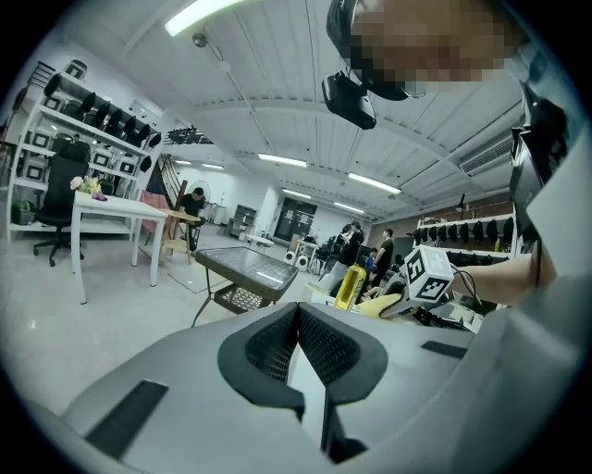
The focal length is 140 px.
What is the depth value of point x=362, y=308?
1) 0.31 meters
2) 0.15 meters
1
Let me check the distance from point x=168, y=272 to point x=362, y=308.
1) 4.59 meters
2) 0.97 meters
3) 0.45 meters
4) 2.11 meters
4
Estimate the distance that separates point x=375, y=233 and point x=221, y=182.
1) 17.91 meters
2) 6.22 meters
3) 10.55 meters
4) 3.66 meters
2
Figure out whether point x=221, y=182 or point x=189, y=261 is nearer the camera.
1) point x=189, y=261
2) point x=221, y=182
1
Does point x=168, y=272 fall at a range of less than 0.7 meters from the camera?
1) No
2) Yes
1
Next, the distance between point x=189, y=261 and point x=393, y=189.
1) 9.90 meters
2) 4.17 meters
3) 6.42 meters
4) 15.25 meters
2
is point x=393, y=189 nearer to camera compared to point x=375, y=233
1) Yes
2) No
1
